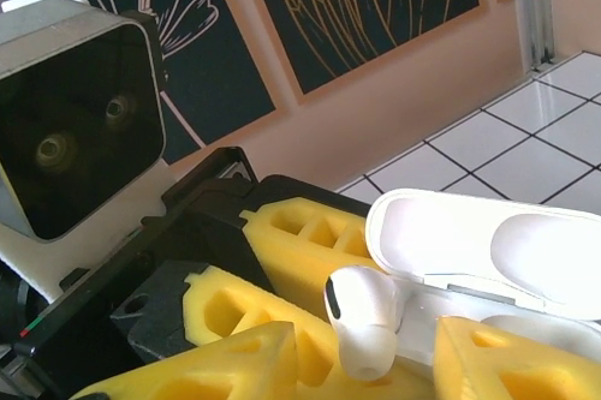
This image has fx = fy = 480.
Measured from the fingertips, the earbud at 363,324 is 7 millimeters away.
